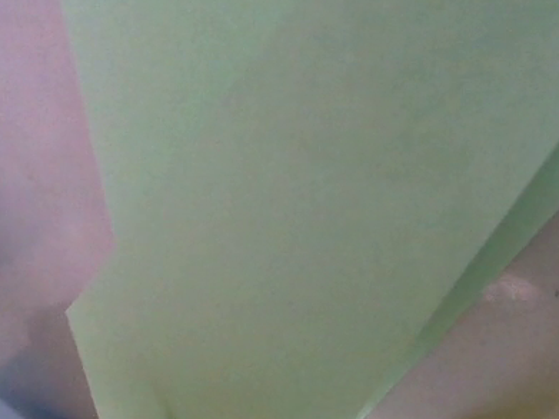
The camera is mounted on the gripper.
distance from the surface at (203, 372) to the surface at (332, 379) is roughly 25 millimeters
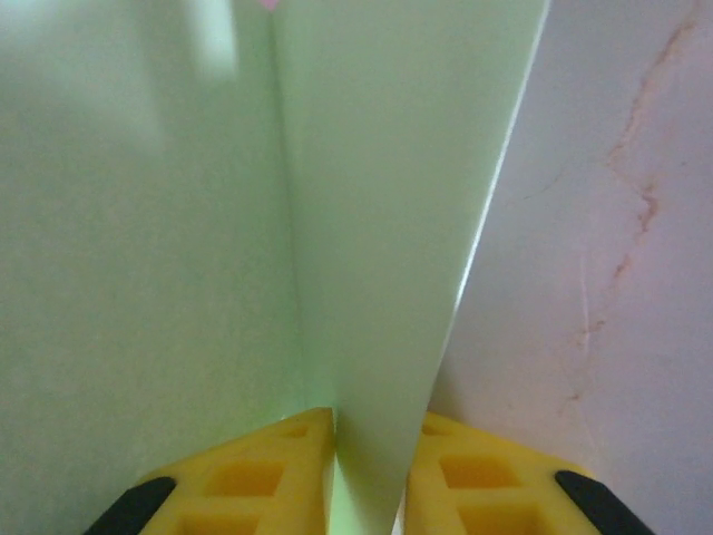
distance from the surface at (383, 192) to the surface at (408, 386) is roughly 32 millimeters
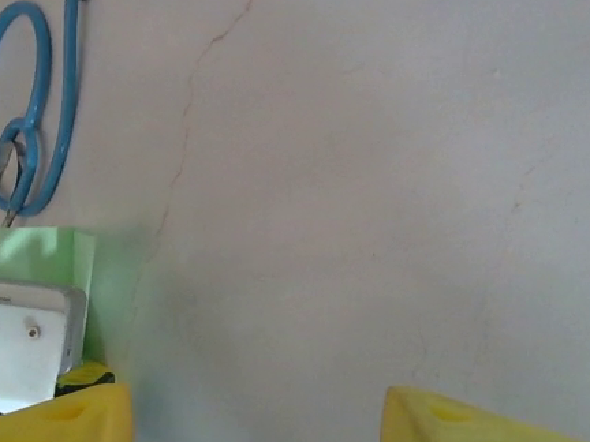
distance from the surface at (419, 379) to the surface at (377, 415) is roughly 25 millimeters
